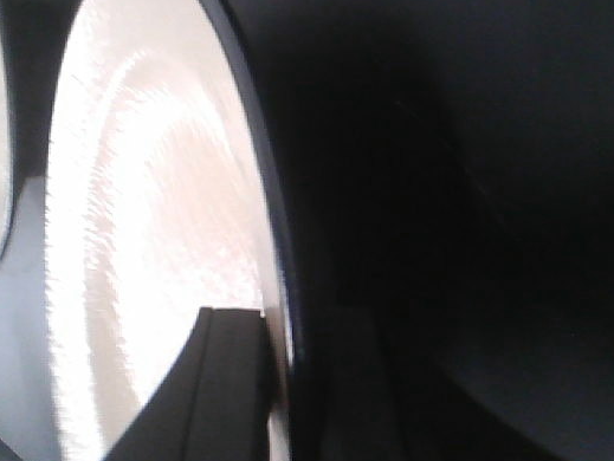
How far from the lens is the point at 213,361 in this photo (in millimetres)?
91

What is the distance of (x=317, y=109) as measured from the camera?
0.584ft

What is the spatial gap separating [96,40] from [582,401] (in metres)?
0.17

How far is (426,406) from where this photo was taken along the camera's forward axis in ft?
0.26

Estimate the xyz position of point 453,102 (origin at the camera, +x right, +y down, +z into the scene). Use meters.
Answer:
(0.036, -0.032, 0.144)

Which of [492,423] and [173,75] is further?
[173,75]

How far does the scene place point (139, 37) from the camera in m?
0.17

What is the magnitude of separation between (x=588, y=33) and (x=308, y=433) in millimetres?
96

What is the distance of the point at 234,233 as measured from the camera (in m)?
0.17

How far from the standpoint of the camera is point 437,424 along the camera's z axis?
0.07 m

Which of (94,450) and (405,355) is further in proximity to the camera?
(94,450)

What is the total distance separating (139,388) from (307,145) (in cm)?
11.0

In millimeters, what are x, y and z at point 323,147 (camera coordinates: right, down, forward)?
(5, -25, 178)

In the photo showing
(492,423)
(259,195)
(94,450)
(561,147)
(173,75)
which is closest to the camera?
(492,423)

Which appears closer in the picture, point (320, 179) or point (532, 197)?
point (532, 197)

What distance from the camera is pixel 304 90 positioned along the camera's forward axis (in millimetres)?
181

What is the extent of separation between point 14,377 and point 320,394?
44.7 cm

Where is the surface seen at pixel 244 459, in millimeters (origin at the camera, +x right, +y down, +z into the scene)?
(-7, 27, 70)

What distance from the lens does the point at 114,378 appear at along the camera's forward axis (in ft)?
0.75

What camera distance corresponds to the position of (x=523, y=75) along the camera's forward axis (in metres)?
0.13

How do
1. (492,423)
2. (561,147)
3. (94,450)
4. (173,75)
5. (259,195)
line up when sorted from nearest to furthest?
(492,423) < (259,195) < (561,147) < (173,75) < (94,450)

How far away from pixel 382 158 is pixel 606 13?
6.5 cm

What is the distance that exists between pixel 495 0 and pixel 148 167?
0.396 feet
